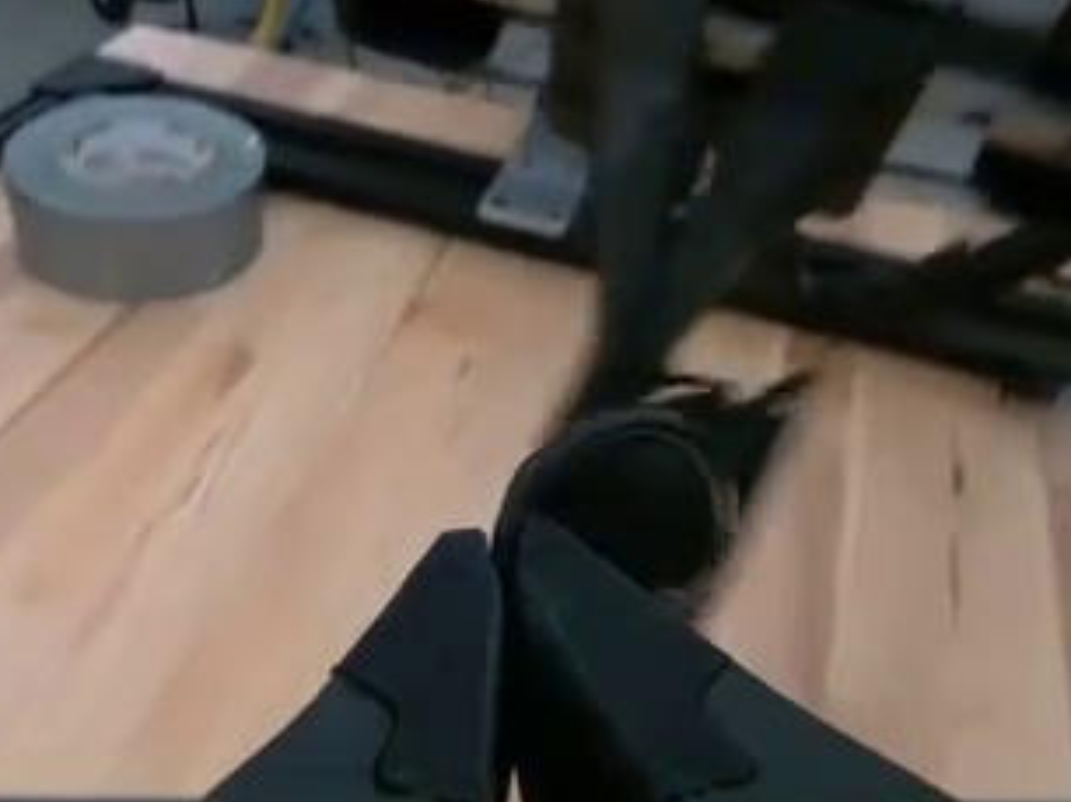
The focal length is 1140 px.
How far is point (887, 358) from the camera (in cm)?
58.7
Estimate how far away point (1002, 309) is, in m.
0.595
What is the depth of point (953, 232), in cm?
68.2
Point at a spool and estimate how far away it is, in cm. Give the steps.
Pixel: (131, 169)
Edges: (8, 199), (257, 199)
Size in pixels = 257 - 8 = 249 px
Actual size ≈ 12.3 cm
Distance = focal length × actual size / size in pixels = 1140 × 12.3 / 249 = 56.3 cm
